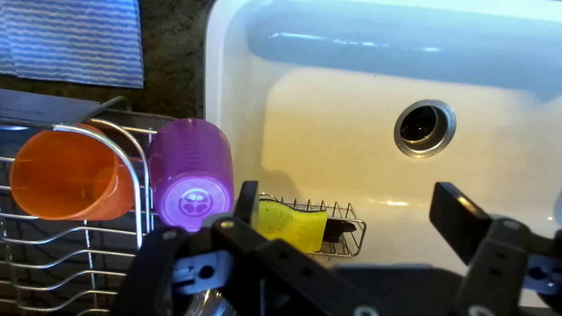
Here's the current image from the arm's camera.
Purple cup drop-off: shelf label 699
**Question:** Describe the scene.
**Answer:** A white sink with a round drain sits beside a metal dish rack holding an orange cup and a purple cup. A small wire basket in the sink holds a yellow sponge, and a blue striped cloth lies on the dark counter. Black gripper parts are visible along the bottom edge.

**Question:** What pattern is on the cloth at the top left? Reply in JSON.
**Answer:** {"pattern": "wavy stripes"}

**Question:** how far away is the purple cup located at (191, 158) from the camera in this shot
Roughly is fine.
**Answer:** about 0.24 m

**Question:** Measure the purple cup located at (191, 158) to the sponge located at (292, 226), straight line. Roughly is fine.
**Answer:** about 0.27 m

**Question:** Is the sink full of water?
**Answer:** No, the sink isn't full of water.

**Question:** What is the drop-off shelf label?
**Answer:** Shelf label 699

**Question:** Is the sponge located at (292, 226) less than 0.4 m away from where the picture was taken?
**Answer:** nope

